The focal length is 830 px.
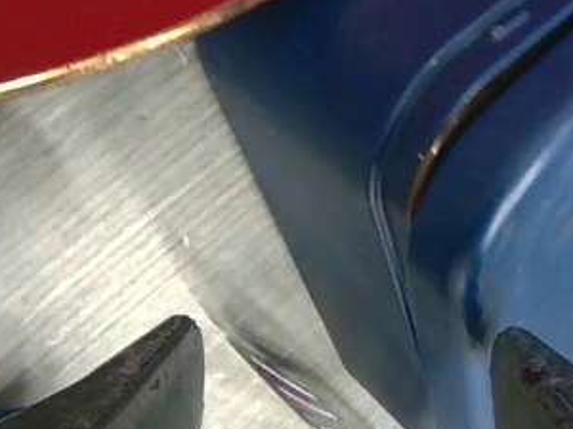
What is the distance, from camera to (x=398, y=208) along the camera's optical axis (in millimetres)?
128

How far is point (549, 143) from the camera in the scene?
11.7cm

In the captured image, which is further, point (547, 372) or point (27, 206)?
point (27, 206)

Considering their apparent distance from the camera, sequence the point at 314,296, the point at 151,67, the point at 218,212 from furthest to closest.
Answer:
1. the point at 314,296
2. the point at 218,212
3. the point at 151,67

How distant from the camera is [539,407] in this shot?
0.341 ft

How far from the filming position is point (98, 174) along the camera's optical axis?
16.7 centimetres

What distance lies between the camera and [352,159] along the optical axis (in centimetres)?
13.1

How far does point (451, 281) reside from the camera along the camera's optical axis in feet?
0.42

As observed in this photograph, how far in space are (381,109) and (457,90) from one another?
0.039 ft

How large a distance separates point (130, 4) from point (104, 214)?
60 mm

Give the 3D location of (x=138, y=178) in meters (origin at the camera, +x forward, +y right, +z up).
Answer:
(0.173, -0.030, 0.007)

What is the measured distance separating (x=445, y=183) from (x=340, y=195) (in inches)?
0.98

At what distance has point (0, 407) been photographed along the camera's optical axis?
186 mm

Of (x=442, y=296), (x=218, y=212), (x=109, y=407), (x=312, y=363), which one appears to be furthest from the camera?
(x=312, y=363)

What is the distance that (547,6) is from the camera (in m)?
0.12

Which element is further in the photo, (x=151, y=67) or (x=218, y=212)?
(x=218, y=212)

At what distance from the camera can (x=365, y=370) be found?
0.24 m

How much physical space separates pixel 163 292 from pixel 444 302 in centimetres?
8.5

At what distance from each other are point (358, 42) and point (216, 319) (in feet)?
0.35

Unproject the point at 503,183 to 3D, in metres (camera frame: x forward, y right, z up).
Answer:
(0.118, 0.032, 0.004)

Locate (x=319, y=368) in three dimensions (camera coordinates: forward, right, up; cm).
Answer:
(26.5, 1.1, -5.0)

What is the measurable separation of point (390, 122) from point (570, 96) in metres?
0.03

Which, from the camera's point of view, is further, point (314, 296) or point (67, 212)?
point (314, 296)
